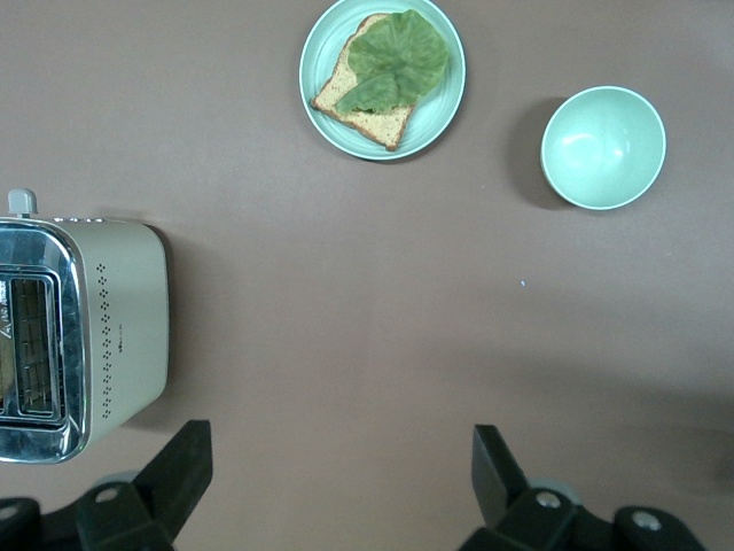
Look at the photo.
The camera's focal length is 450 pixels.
To reach the toaster at pixel x=83, y=280, does the pale-green bowl at pixel x=602, y=148 need to go left or right, judging by the image? Left.
At a 30 cm opening, is the pale-green bowl at pixel x=602, y=148 narrow enough for the gripper fingers? (yes/no) Yes.
in the picture, is the toaster at pixel x=83, y=280 down or up relative to the pale-green bowl at pixel x=602, y=148? Down.
